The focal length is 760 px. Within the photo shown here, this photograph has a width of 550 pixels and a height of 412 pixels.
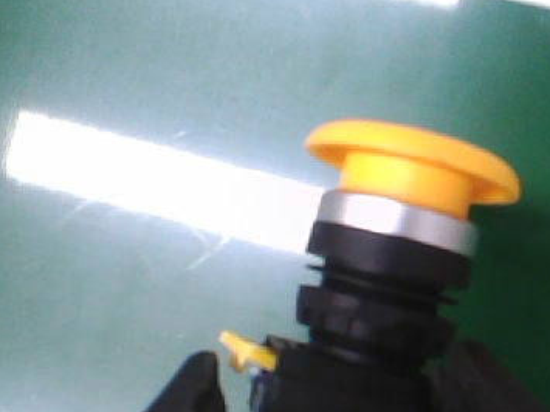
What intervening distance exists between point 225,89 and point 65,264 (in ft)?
0.22

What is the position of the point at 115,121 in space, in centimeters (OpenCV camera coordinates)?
(-4.4, -2.4, 21.7)

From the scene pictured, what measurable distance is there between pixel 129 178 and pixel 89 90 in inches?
1.08

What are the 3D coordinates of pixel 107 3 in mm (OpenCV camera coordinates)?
(-47, -57, 219)

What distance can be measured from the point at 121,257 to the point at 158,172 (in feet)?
0.08

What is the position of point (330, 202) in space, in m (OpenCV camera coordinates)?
(0.009, -0.001, 0.125)

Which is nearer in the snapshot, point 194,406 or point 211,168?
point 194,406

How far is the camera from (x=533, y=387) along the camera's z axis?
196mm

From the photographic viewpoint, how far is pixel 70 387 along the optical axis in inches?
8.51

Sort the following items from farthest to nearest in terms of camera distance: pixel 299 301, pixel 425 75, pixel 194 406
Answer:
pixel 425 75
pixel 299 301
pixel 194 406

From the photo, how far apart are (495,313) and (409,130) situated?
0.308ft

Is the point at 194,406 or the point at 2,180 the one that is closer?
the point at 194,406

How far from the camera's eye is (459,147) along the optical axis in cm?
12.1

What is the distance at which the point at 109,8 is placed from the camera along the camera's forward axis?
0.717 feet

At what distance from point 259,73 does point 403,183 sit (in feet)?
0.33

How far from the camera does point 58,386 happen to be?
217mm

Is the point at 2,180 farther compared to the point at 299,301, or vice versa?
the point at 2,180

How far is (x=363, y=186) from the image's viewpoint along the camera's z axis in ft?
0.41

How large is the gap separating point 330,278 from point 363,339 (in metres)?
0.01

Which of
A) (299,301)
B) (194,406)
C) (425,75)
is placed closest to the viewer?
(194,406)

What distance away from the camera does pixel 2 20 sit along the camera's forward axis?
22.4 cm

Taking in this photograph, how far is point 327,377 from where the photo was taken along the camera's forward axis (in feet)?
0.37

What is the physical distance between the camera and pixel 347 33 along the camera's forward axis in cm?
20.7
